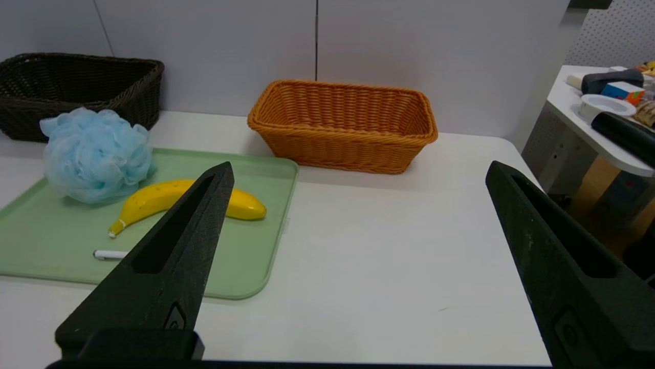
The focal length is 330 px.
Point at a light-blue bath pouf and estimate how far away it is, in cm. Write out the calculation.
Pixel: (99, 163)
Endpoints: (94, 112), (102, 202)
Size in the image = √((102 - 94)² + (202 - 112)²) = 90 px
Physical size ≈ 12.3 cm
Depth = focal length × physical size / size in the image = 330 × 12.3 / 90 = 45.1 cm
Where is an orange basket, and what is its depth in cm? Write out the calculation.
Pixel: (371, 140)
Endpoints: (247, 119), (437, 134)
Size in the image = √((437 - 247)² + (134 - 119)²) = 191 px
Physical size ≈ 28.5 cm
Depth = focal length × physical size / size in the image = 330 × 28.5 / 191 = 49.2 cm
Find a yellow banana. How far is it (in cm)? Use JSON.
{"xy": [155, 198], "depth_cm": 43.9}
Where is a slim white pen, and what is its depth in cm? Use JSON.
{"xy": [101, 254], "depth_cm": 38.9}
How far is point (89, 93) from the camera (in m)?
0.679
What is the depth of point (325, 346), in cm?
32.4
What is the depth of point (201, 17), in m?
0.582
